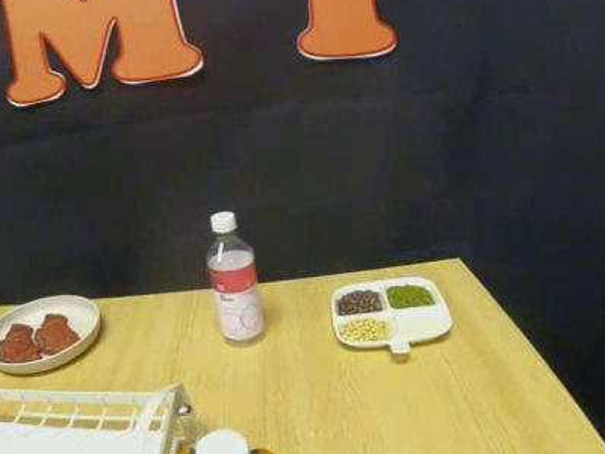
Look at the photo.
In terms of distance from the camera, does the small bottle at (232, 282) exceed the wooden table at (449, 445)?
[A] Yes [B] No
[A] Yes
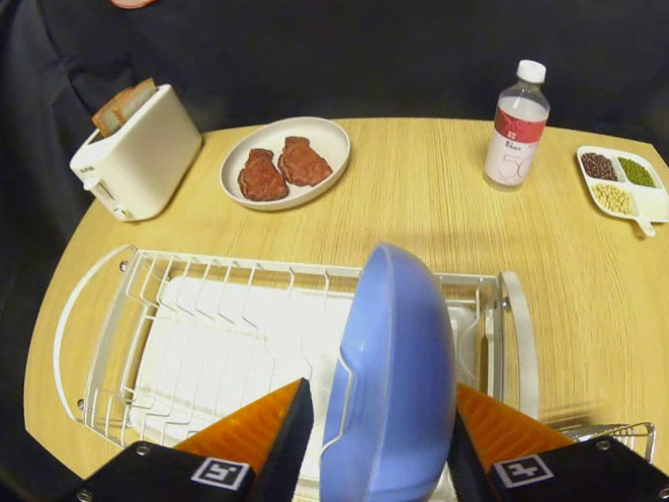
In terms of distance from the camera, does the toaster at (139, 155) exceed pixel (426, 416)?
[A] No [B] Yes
[B] Yes
